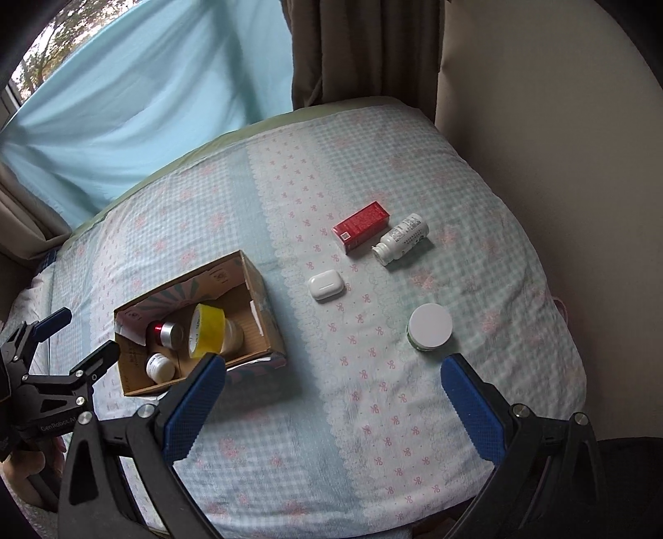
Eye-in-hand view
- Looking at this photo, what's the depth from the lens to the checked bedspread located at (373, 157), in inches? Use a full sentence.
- The range from the camera to the checked bedspread located at (373, 157) is 21.5 in.
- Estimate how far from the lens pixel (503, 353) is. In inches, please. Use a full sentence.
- Pixel (503, 353) lies at roughly 14.3 in from the camera.
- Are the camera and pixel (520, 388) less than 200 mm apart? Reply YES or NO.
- NO.
